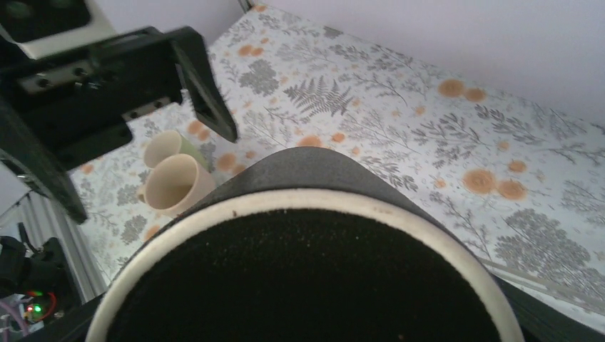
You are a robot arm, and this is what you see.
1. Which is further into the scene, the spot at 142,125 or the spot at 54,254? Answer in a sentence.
Looking at the spot at 142,125 and the spot at 54,254, the one further back is the spot at 142,125.
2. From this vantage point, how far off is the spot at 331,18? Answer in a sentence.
In camera coordinates, the spot at 331,18 has a depth of 67.6cm.
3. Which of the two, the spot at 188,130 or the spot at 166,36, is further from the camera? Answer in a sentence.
Of the spot at 188,130 and the spot at 166,36, the one farther from the camera is the spot at 188,130.
